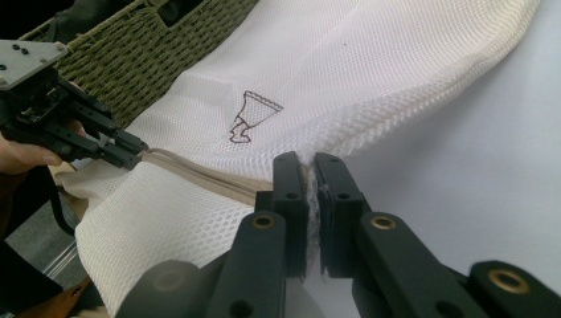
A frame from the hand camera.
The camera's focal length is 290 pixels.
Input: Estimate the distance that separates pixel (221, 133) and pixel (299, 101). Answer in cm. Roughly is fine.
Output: 9
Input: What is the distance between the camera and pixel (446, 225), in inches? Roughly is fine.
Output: 7
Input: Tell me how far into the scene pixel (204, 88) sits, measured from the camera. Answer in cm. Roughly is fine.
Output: 37
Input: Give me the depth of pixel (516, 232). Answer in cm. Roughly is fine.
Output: 16
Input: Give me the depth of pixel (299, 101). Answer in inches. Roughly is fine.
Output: 12
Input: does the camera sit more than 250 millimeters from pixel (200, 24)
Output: yes
